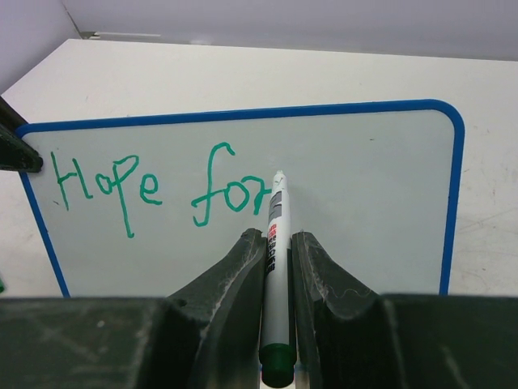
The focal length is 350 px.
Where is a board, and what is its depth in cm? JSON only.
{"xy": [366, 203], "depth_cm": 22.1}
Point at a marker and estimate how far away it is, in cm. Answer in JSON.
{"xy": [277, 211], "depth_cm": 16.7}
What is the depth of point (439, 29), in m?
0.565
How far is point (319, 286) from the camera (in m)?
0.084
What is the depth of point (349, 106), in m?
0.199
